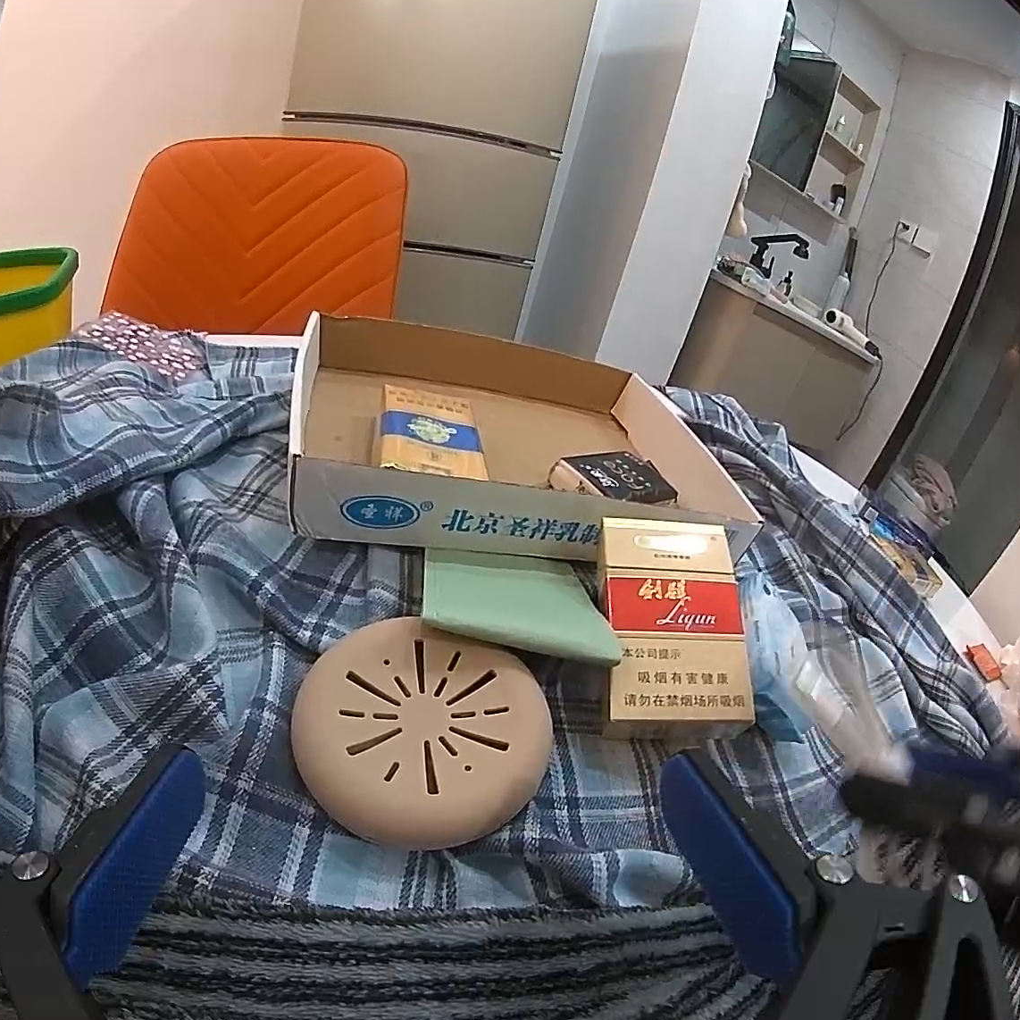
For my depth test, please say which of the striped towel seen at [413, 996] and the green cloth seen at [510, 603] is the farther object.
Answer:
the green cloth
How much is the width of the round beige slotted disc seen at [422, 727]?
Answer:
around 0.079 m
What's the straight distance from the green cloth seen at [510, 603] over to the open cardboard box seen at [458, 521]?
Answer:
around 0.049 m
